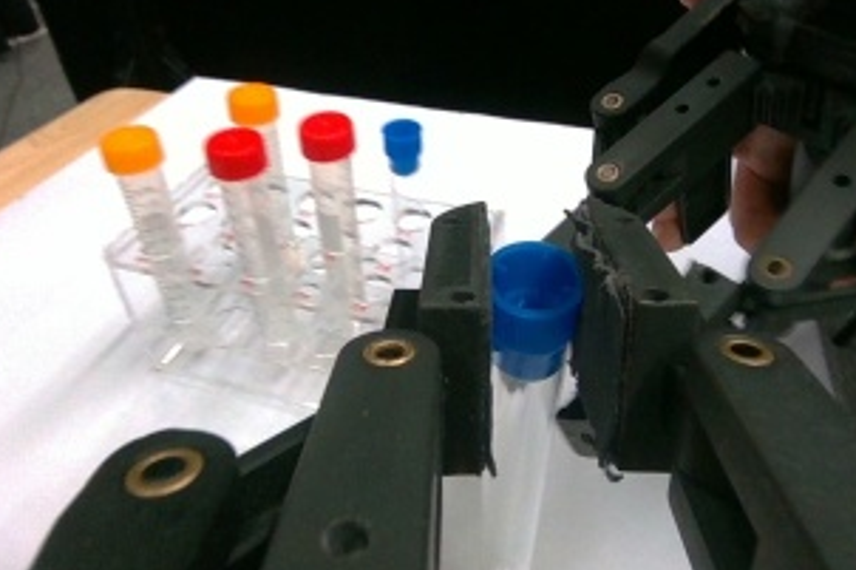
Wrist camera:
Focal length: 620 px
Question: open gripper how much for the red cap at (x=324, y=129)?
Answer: 0.018 m

